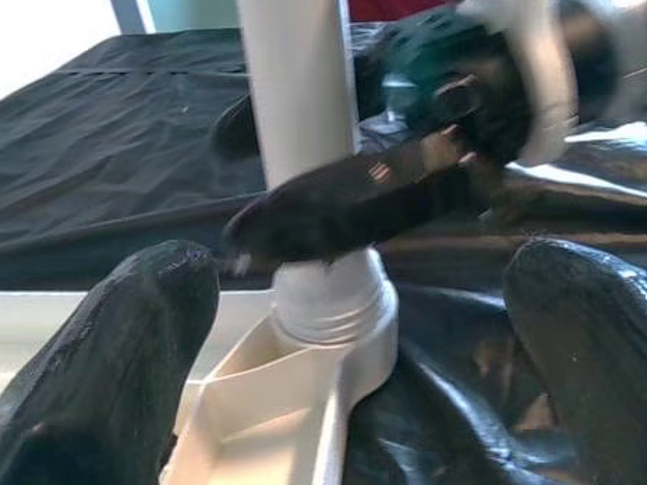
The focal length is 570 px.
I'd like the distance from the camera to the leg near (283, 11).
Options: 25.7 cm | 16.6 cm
16.6 cm
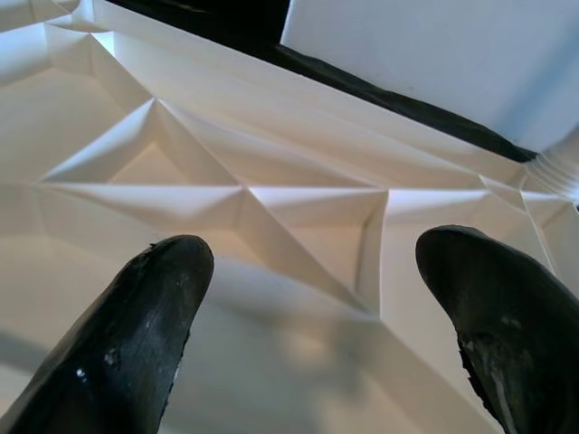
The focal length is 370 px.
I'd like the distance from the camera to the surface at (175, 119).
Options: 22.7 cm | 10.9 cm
22.7 cm
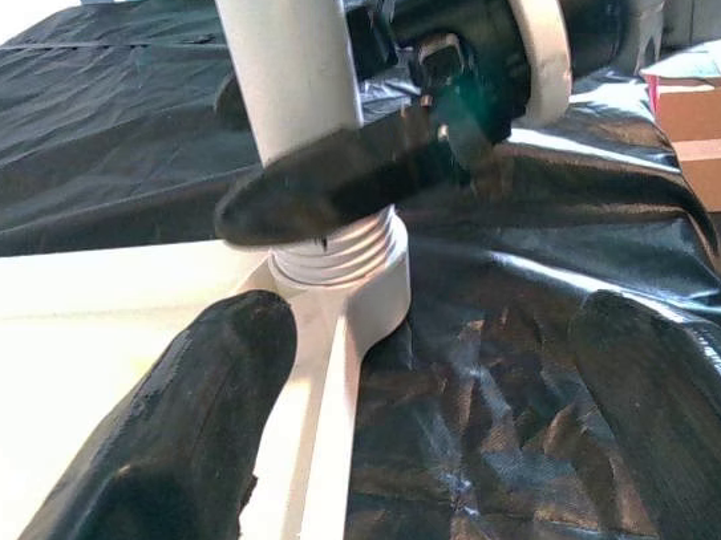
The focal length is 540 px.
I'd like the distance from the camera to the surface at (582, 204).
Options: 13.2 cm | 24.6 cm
24.6 cm
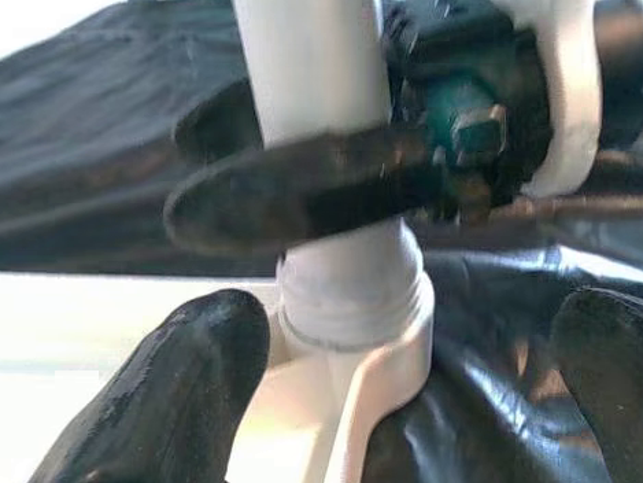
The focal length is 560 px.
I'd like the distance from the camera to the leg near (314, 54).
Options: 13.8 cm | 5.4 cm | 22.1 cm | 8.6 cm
13.8 cm
